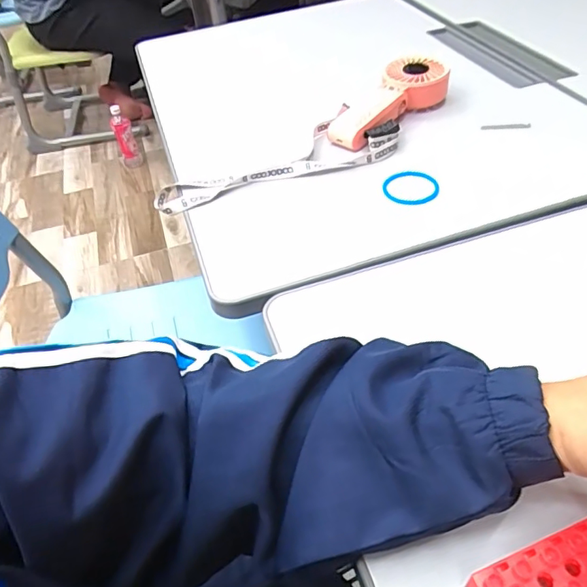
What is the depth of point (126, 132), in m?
1.683
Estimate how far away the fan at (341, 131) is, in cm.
55.9
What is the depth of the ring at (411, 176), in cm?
50.8
